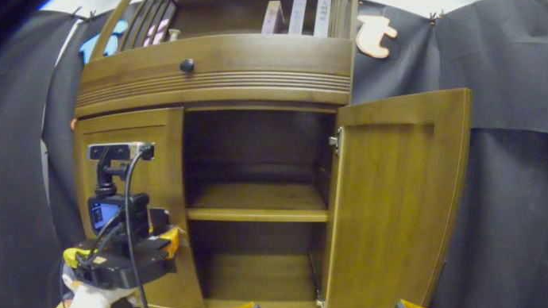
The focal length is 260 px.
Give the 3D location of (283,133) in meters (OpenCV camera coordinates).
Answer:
(0.026, -0.063, 0.696)

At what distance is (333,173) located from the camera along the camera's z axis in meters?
0.406

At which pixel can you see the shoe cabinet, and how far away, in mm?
[221, 72], 396 mm

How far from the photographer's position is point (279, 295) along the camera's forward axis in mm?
510

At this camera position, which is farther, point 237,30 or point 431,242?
point 237,30

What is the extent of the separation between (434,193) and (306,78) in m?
0.294

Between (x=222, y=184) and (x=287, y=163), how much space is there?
193 mm

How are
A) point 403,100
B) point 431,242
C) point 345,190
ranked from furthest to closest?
point 345,190 > point 403,100 > point 431,242

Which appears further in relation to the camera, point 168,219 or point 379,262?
point 168,219

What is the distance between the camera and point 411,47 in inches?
39.71

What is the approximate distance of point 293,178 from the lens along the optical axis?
0.699 m

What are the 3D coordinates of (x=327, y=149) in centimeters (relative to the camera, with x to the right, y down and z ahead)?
(10.2, -1.1, 48.0)

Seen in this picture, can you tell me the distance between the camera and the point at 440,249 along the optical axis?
6.02 inches

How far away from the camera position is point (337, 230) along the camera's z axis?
14.96 inches

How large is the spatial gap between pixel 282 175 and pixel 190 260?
365 millimetres

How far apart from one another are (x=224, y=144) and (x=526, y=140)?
0.923 meters

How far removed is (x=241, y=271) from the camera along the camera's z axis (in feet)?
2.037

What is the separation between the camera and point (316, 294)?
0.509m
